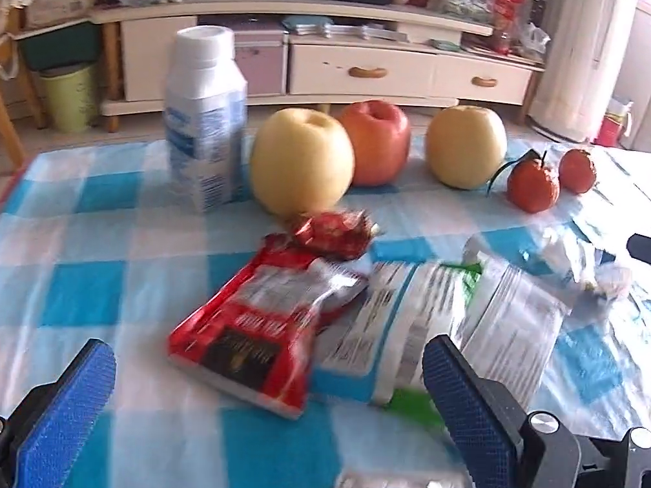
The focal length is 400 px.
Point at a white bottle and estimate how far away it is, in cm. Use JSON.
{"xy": [206, 90], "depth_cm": 24.1}
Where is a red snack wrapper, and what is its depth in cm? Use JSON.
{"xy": [249, 340], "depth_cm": 20.1}
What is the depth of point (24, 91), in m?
1.220
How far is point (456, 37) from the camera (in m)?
1.293
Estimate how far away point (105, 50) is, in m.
1.138
